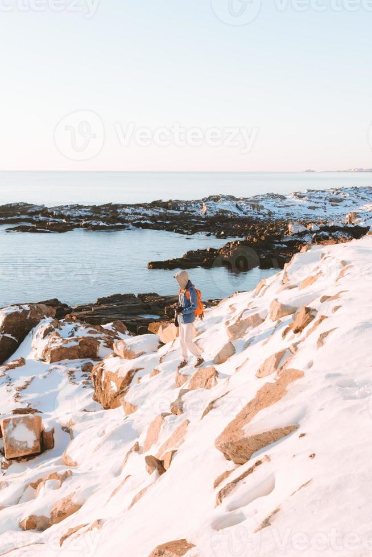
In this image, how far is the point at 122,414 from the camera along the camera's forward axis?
10031mm

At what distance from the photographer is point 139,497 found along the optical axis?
18.8ft

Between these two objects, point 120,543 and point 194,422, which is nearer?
point 120,543

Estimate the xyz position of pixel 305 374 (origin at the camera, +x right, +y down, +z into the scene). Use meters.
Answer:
(1.59, 1.29, 6.02)

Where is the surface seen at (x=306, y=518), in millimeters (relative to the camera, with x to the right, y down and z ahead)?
(959, 1916, 3590)

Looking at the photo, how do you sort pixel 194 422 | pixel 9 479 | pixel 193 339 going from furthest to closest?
1. pixel 193 339
2. pixel 9 479
3. pixel 194 422

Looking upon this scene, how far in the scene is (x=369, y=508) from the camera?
3416 mm

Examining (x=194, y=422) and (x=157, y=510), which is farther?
(x=194, y=422)

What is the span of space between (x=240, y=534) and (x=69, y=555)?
245 cm

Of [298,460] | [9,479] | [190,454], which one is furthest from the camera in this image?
[9,479]

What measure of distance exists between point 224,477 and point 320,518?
63.1 inches

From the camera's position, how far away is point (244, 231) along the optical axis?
62.7m

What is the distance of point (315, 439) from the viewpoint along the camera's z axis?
179 inches

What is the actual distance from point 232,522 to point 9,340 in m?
15.4

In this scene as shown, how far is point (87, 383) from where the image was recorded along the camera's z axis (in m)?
13.3

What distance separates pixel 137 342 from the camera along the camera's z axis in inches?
514

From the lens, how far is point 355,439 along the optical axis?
4.26 m

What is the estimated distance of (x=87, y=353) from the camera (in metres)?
15.2

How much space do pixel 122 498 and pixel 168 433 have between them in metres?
1.42

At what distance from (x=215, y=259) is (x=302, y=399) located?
38.7 m

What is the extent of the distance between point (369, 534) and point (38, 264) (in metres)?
41.8

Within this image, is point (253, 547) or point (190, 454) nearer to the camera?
point (253, 547)

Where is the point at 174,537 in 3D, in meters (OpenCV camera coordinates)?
(-0.11, 2.46, 4.28)
